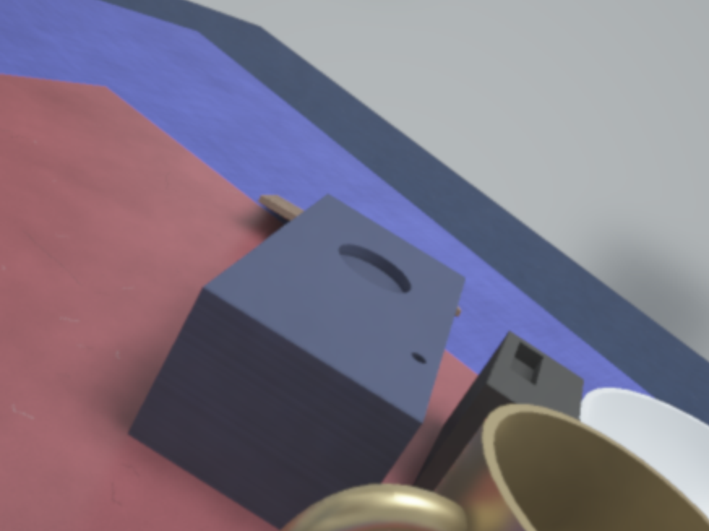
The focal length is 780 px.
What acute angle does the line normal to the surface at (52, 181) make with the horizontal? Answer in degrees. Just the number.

90

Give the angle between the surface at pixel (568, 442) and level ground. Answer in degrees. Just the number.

90

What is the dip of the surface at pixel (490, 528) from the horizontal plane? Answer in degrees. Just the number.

90

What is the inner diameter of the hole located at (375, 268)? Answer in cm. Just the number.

3

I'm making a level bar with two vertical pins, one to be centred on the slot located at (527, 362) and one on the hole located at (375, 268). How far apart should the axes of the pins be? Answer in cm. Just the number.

7

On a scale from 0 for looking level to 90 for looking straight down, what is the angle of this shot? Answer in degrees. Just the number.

20

